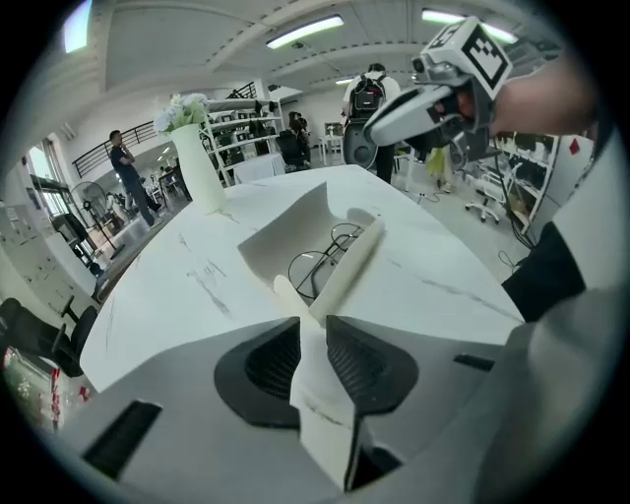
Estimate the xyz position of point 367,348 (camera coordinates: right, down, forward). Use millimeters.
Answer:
(28, 51, 63)

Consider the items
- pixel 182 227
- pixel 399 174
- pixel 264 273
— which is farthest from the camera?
pixel 399 174

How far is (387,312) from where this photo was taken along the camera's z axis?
0.12 metres

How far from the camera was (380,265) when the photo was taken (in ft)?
0.54

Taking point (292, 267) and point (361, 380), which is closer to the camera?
point (361, 380)

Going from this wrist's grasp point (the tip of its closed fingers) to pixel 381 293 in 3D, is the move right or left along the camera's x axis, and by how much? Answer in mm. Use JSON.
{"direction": "right", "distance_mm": 62}

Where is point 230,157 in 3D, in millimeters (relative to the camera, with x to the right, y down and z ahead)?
(-1637, -1813, 2485)

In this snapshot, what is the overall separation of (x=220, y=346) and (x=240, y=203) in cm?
39.0

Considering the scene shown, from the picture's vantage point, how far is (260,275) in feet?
0.56

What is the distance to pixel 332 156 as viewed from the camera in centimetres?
423.1

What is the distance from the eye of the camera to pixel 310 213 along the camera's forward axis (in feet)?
0.69

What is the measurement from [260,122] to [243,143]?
75.6 centimetres

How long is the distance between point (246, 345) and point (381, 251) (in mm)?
175

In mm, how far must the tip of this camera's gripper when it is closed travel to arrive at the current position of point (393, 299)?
75

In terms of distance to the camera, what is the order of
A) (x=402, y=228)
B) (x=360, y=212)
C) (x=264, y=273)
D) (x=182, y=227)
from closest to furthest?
(x=264, y=273), (x=402, y=228), (x=360, y=212), (x=182, y=227)

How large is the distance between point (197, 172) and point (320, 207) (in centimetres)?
34.6

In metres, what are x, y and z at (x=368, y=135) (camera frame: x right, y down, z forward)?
(0.062, -0.125, 0.134)

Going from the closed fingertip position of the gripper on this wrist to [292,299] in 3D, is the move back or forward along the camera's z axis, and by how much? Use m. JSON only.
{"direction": "forward", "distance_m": 0.024}

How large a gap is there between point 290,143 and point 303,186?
3.54m

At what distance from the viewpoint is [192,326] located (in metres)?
0.13

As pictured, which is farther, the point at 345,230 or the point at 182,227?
the point at 182,227

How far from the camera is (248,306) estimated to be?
147mm

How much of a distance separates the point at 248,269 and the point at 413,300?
7.79 inches

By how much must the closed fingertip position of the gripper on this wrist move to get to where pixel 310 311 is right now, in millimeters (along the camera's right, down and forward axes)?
(-10, 2, 13)

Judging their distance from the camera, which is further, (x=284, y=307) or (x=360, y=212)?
(x=360, y=212)

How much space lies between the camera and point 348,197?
1.022 ft

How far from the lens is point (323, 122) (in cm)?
404.0
